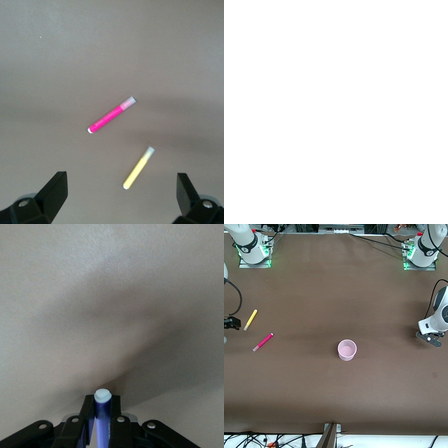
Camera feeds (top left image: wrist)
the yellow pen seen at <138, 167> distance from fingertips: 0.33 metres
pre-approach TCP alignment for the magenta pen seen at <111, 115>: left 0.04 metres and up 0.01 metres
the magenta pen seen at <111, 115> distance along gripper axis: 0.28 metres
